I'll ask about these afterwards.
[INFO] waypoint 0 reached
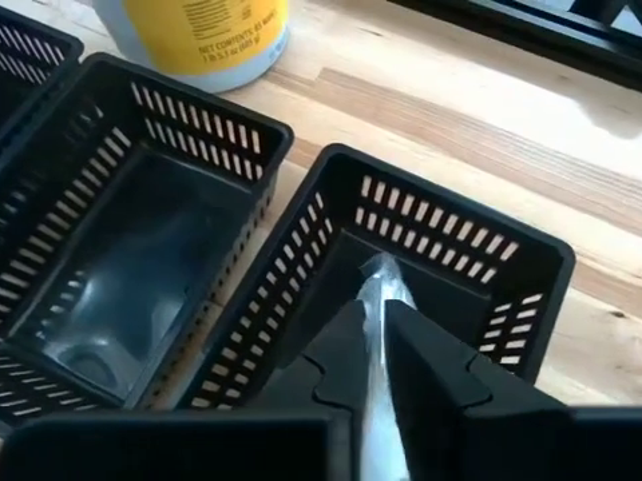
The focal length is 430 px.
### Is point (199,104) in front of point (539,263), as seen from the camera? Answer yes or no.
no

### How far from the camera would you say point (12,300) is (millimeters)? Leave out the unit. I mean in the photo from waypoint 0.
216

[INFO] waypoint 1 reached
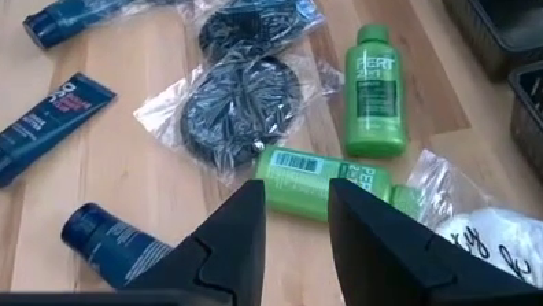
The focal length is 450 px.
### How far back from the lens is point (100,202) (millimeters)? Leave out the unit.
297

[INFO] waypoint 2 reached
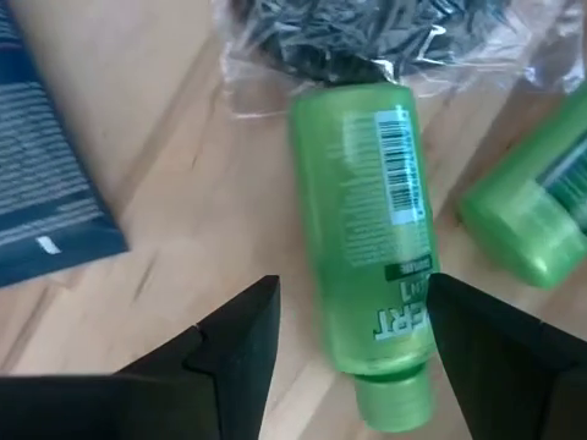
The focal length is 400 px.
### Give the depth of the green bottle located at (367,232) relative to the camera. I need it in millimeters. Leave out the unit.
110

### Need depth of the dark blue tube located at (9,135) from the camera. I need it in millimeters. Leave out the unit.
121

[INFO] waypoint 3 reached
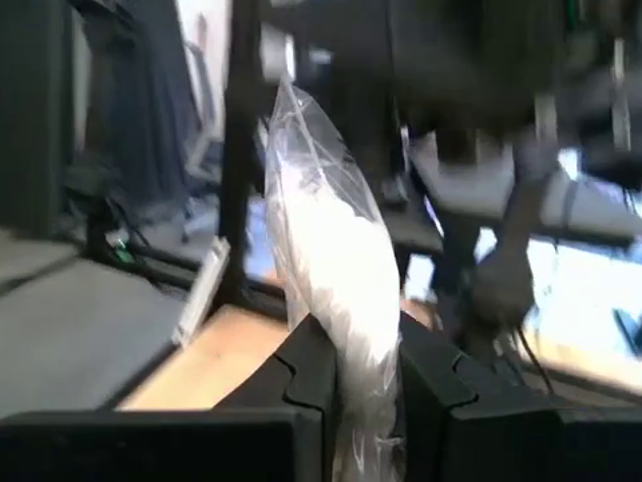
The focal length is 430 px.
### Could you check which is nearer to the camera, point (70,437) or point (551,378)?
point (70,437)

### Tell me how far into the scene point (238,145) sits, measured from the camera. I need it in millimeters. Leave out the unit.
545

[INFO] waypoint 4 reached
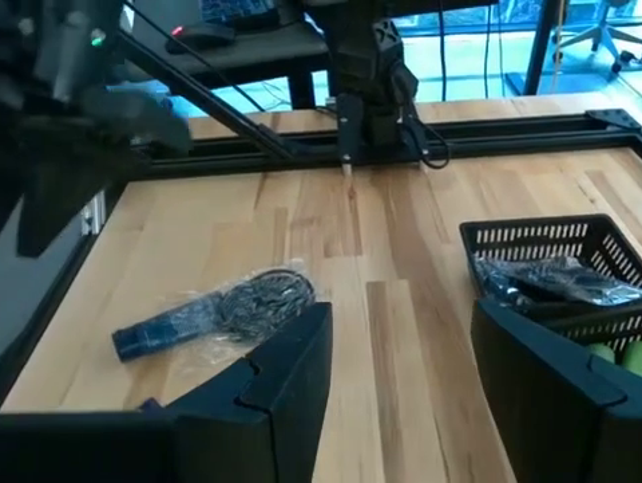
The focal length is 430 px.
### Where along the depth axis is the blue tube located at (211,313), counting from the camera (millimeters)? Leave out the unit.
429

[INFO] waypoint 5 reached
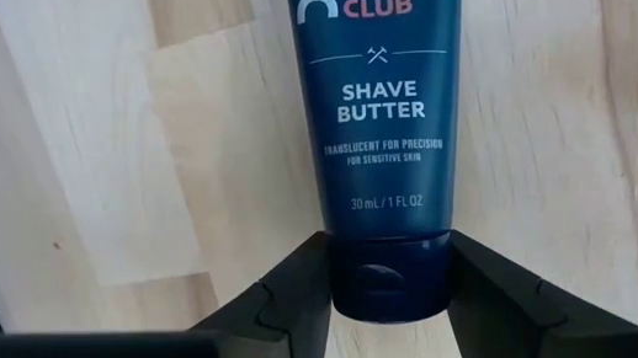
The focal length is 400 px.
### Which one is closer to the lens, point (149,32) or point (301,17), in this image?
point (301,17)

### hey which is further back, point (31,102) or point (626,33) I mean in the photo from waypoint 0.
point (626,33)

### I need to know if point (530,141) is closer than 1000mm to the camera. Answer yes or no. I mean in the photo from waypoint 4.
yes

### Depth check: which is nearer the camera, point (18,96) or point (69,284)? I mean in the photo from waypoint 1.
point (69,284)

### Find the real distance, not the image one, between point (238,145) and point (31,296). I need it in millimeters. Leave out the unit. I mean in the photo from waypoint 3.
1951

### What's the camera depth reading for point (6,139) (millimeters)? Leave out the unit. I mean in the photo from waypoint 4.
277

